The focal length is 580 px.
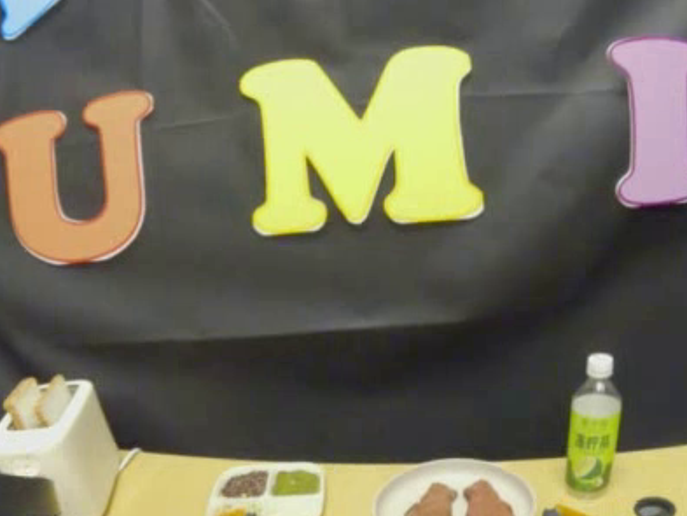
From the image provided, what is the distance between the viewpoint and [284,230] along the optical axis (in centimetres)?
89.0

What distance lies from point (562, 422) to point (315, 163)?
64.6 cm

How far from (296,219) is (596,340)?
21.22 inches

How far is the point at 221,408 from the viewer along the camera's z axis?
932mm

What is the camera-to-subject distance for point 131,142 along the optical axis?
857 mm

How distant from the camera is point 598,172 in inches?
31.34

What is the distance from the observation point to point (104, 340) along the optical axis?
894 mm

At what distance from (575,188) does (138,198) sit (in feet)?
2.270

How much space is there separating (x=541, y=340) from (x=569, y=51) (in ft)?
1.747

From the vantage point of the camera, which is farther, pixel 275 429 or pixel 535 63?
pixel 275 429

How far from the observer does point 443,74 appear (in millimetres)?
818

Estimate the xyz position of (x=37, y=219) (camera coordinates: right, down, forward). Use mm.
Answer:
(-516, -83, 846)

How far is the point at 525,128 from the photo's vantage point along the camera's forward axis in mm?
813

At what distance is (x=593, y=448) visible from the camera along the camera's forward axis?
59.7 cm

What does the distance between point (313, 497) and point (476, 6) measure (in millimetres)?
858

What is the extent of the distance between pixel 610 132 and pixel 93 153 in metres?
0.826

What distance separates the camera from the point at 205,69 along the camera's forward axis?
85.0cm

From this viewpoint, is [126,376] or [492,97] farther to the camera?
[126,376]

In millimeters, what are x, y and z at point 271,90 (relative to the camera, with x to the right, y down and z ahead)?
(-117, -302, 852)

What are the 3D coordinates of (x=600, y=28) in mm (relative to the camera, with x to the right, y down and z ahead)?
(396, -426, 762)
